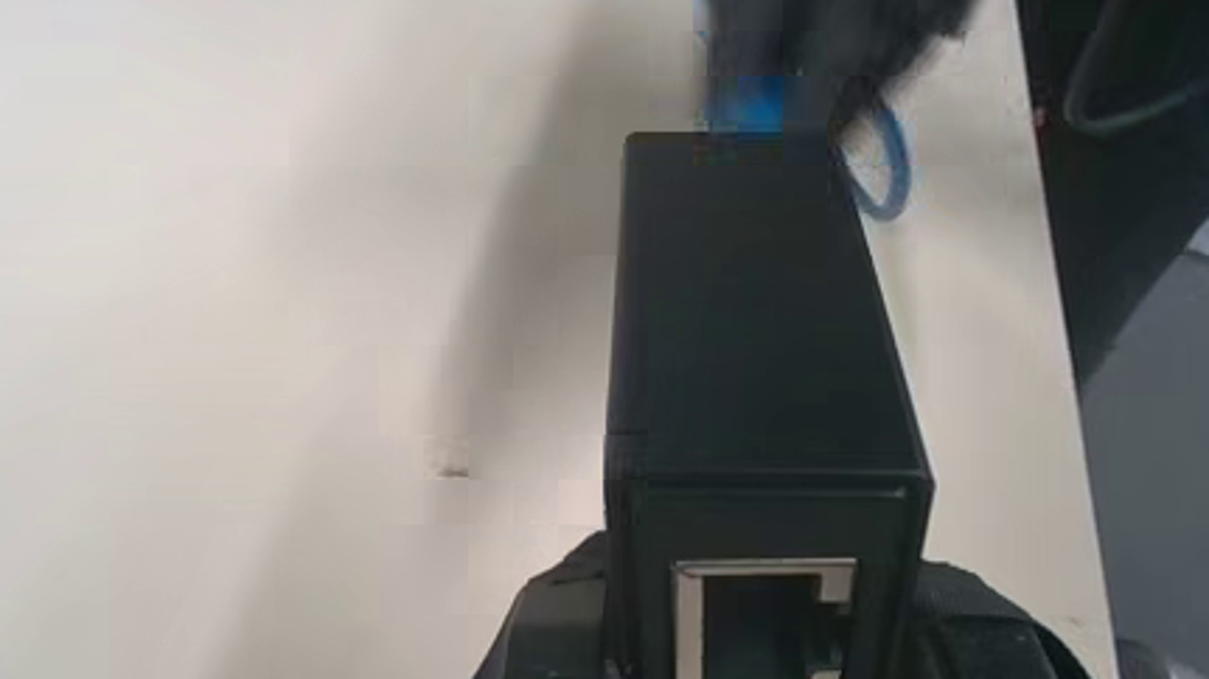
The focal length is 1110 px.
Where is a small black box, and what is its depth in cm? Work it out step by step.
Position in the image: (761, 512)
Edge pixels: (610, 537), (924, 537)
Size in pixels = 924 − 610 = 314 px
Physical size ≈ 2.1 cm
Distance = focal length × physical size ÷ size in pixels = 1110 × 2.1 ÷ 314 = 7.4 cm
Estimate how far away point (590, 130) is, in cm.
32.4
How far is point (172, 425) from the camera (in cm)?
20.7
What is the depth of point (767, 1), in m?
0.193
